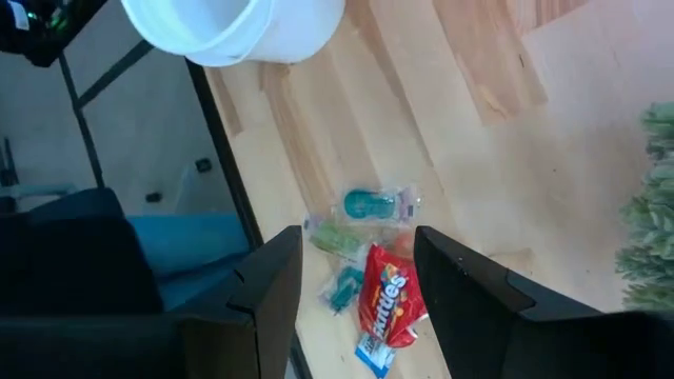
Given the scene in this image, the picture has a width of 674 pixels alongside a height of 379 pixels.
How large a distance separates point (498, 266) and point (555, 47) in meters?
0.214

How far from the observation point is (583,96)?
220mm

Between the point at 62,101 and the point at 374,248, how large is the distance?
2363mm

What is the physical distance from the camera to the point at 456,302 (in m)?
0.078

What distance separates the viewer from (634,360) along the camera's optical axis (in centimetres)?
3.8

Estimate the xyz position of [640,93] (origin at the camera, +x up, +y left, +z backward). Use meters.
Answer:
(0.057, -0.186, -0.207)

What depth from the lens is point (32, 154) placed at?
7.102 ft

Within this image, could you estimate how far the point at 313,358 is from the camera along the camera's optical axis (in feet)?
1.108

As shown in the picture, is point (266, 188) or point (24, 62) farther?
point (24, 62)

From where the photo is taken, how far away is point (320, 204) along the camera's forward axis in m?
0.317

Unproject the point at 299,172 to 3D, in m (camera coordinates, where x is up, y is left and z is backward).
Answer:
(0.014, 0.033, -0.324)

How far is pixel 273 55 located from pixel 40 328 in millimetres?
264

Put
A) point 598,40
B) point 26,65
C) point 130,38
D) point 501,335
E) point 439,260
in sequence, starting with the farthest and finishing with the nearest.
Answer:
point 26,65, point 130,38, point 598,40, point 439,260, point 501,335

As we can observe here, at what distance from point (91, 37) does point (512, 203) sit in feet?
7.238

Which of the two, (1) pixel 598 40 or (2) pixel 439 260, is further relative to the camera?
(1) pixel 598 40

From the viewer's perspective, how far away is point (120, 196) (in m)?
1.771

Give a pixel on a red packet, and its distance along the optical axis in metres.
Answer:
(389,295), 0.265 metres

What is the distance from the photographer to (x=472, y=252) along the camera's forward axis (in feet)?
0.278
